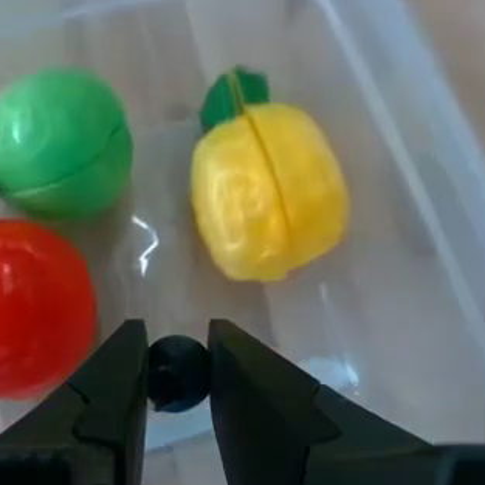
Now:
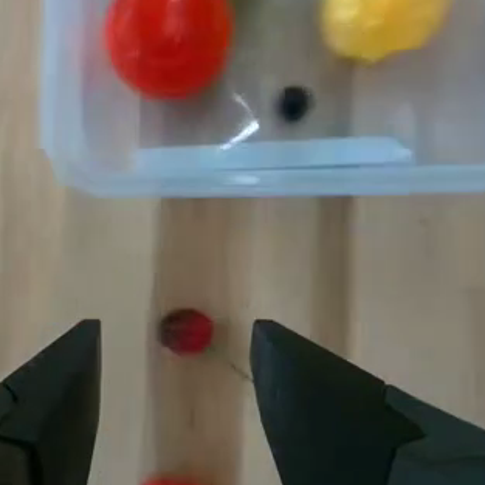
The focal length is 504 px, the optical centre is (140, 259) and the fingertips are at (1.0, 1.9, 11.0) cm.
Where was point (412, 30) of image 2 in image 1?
[316, 245]
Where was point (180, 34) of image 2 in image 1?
[22, 323]
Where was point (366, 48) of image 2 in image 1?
[265, 273]
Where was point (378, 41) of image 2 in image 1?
[278, 263]
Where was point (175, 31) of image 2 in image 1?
[13, 322]
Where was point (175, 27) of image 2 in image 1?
[11, 316]
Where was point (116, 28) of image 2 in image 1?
out of view
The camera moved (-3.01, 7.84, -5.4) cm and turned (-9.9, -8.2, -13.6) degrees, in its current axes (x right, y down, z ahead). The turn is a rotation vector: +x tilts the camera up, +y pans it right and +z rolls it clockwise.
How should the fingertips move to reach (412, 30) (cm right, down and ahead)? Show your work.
Same point in image 1: (316, 245)
Lens distortion: small
Corrected for the turn = (316, 245) rotated by (9.9, 8.2, 13.6) degrees = (413, 208)
Shift in y = 208 - 30 = 178 px
Pixels from centre = 208 - 259 = -51 px
Depth = (focal length × move down - pixels from centre × move ahead) / shift = (504 × 7.84 - (-51) × (-5.4)) / 178 = (3951.36 - 275.4) / 178 = 3675.96 / 178 = 20.7 cm
Right of the camera ≈ 11.3 cm
Down from the camera ≈ -9.5 cm
From the fingertips = (right, down, depth) - fingertips = (11.3, -9.5, 20.7) - (1.0, 1.9, 11.0) = (10.3, -11.4, 9.7) cm
Between the fingers? no
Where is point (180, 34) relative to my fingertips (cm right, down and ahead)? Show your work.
Same point in image 1: (22, 323)
Lens distortion: small
Corrected for the turn = (22, 323) rotated by (9.9, 8.2, 13.6) degrees = (95, 215)
Shift in y = 215 - 34 = 181 px
Pixels from centre = 215 - 259 = -44 px
Depth = (focal length × move down - pixels from centre × move ahead) / shift = (504 × 7.84 - (-44) × (-5.4)) / 181 = (3951.36 - 237.6) / 181 = 3713.76 / 181 = 20.5 cm
Right of the camera = (x - centre x) × depth / focal length = (180 - 140) × 20.5 / 504 = 1.6 cm
Down from the camera = (y - centre y) × depth / focal length = (34 - 259) × 20.5 / 504 = -9.2 cm
From the fingertips = (right, down, depth) - fingertips = (1.6, -9.2, 20.5) - (1.0, 1.9, 11.0) = (0.6, -11.1, 9.5) cm
Between the fingers? no
